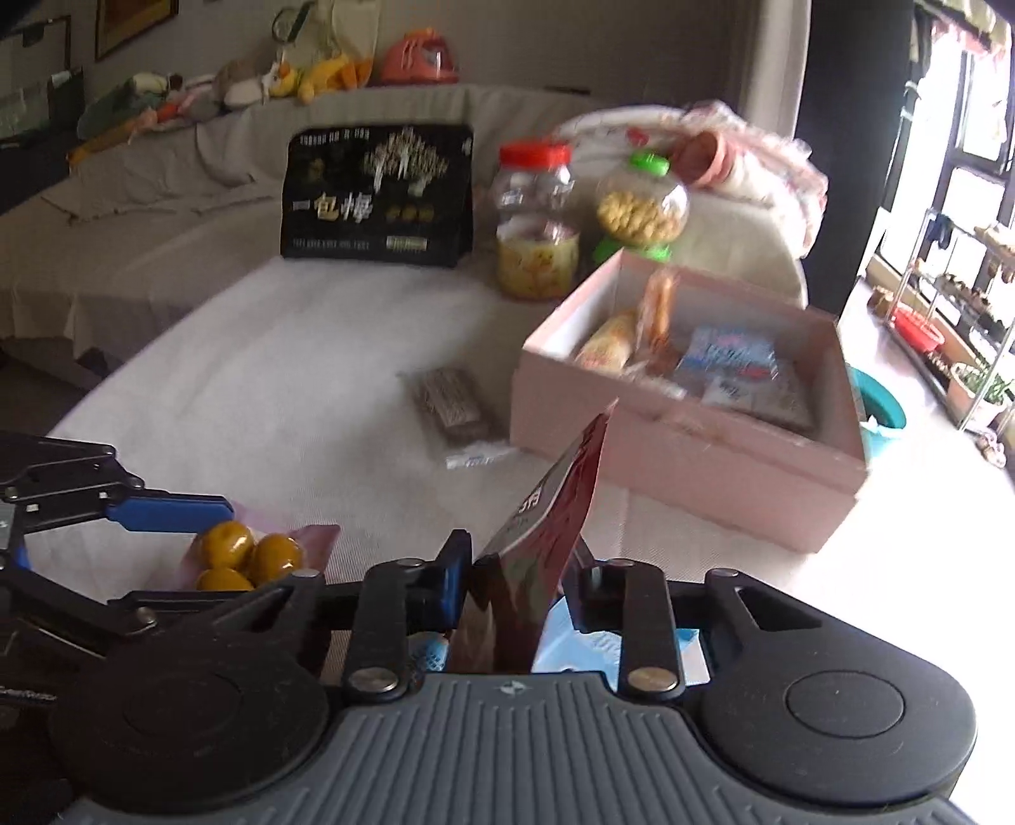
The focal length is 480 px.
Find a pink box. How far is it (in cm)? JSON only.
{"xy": [777, 485], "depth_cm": 21.5}
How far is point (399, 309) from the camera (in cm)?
42.1
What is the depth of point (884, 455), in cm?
115.3
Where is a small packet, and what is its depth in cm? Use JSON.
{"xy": [463, 428], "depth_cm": 30.2}
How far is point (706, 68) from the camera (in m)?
0.848
